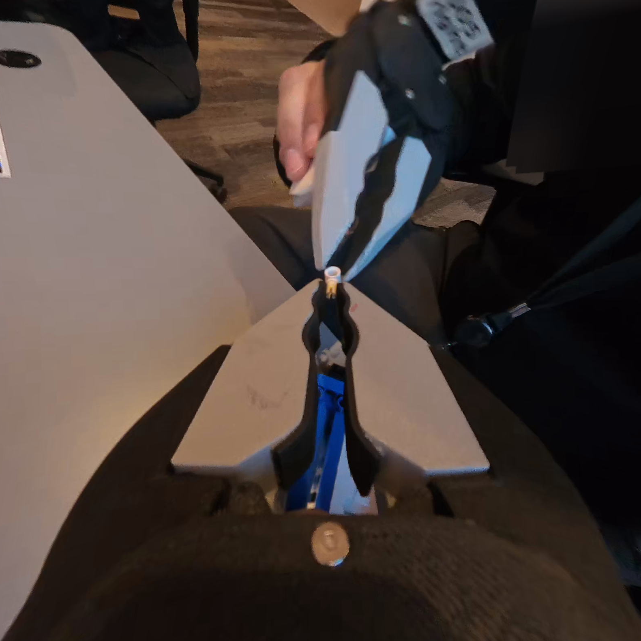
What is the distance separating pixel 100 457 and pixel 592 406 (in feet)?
1.055

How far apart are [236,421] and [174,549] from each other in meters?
0.027

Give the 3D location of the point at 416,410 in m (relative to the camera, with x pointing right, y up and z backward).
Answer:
(0.023, -0.021, -0.075)

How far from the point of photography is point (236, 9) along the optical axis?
7.865ft

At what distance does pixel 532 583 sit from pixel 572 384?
26.7 centimetres

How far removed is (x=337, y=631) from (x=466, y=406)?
50 millimetres

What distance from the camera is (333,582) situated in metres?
0.046

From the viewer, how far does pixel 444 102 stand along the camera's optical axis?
0.197 meters

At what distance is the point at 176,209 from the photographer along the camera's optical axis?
0.812 ft

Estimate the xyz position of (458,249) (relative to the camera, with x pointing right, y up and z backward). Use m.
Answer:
(0.177, 0.091, -0.408)

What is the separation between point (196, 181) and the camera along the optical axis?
27.0 cm

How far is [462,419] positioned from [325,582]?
0.143 ft

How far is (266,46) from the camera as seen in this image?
2.160 meters

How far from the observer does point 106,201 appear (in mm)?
235

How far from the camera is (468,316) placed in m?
0.299

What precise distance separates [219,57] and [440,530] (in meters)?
2.504

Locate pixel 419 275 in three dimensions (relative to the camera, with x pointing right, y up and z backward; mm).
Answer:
(120, 54, -385)

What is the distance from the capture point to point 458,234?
0.433 meters
